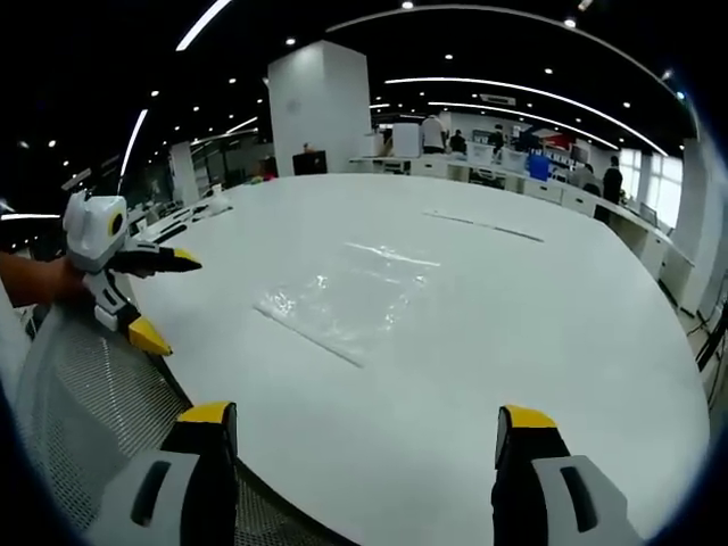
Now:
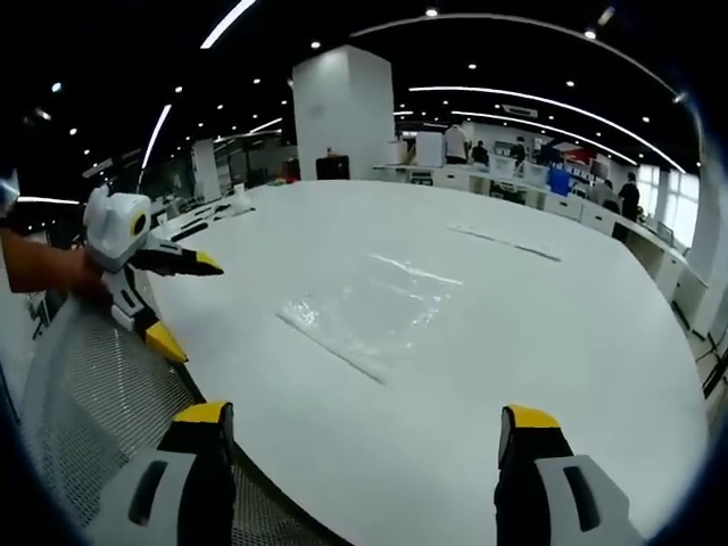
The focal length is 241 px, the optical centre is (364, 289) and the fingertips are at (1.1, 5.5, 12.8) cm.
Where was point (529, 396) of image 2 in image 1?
[515, 377]
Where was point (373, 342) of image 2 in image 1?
[351, 328]
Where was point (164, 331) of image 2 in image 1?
[147, 325]
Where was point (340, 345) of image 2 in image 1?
[318, 332]
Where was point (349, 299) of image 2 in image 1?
[327, 287]
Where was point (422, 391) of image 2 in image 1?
[403, 374]
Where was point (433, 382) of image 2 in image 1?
[414, 365]
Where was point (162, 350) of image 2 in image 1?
[146, 345]
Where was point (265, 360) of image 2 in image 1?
[245, 351]
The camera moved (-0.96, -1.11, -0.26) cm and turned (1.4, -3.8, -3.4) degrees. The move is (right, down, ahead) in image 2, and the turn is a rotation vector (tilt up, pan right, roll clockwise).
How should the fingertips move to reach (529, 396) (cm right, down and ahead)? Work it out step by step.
Same point in image 1: (515, 377)
Lens distortion: too large to triangulate
Depth by eye ≈ 17.7 cm
Right of the camera ≈ 16.1 cm
Down from the camera ≈ 10.5 cm
Offset = (right, down, depth) − fingertips = (16.1, 10.5, 17.7) − (1.1, 5.5, 12.8) = (15.0, 5.0, 4.9) cm
Is that point where the fingertips would close? no
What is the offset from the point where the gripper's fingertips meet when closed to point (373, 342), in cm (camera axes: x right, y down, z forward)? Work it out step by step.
Same point in image 1: (351, 328)
Lens distortion: small
Without the rotation = (351, 328) rotated by (-1.4, 3.8, 3.4) degrees = (364, 334)
Parallax in x = 364 − 373 = -9 px, too small to triangulate
Depth by eye ≈ 25.6 cm
Right of the camera ≈ 0.9 cm
Down from the camera ≈ 5.8 cm
Offset = (right, down, depth) − fingertips = (0.9, 5.8, 25.6) − (1.1, 5.5, 12.8) = (-0.2, 0.3, 12.8) cm
Is that point where the fingertips would close? no
